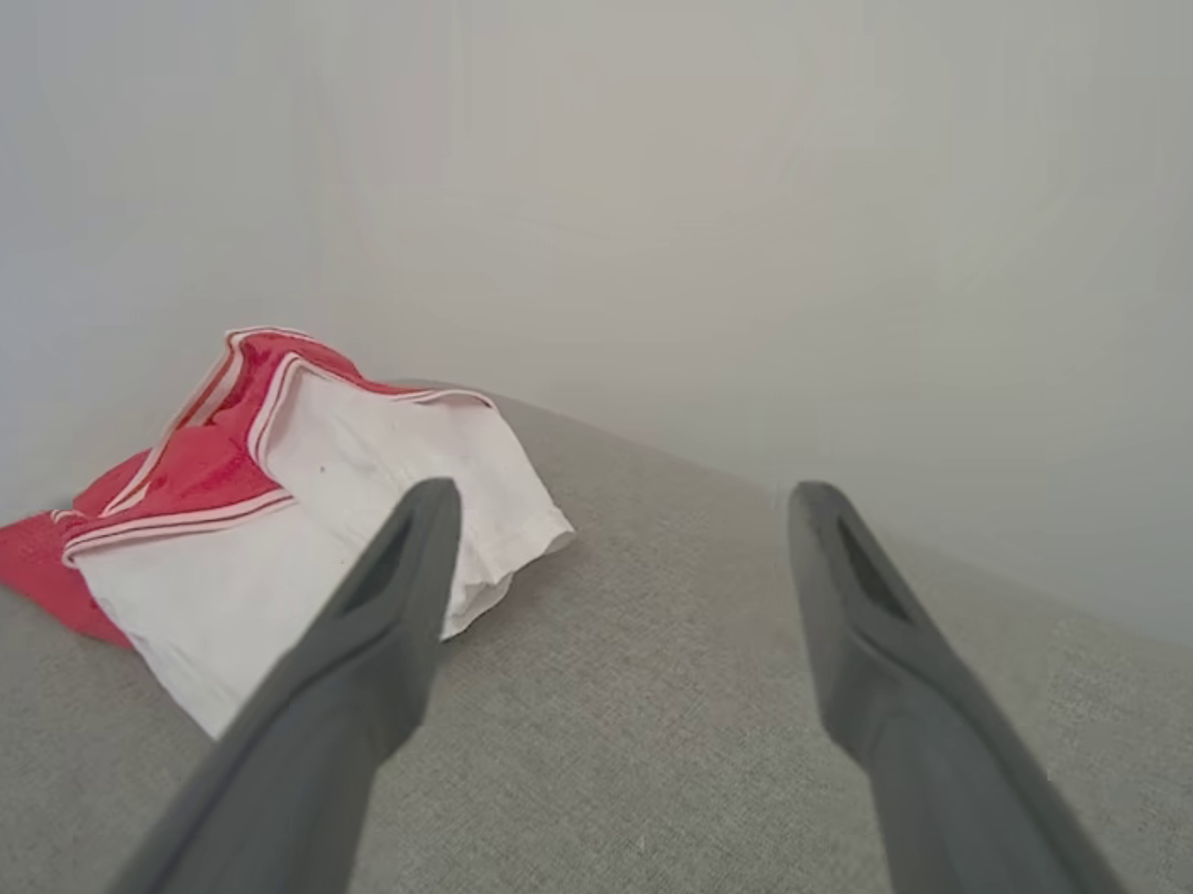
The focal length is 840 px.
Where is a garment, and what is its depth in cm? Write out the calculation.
Position in the image: (188, 566)
Edges: (139, 651), (458, 391)
Size in pixels = sqrt((458 - 139)**2 + (651 - 391)**2) = 412 px
True size ~ 16.4 cm
Depth = focal length * true size / size in pixels = 840 * 16.4 / 412 = 33.4 cm
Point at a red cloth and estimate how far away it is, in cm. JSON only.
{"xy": [188, 485], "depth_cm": 38.4}
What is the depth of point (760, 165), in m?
0.545
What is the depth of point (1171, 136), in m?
0.390
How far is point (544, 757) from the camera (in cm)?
26.3
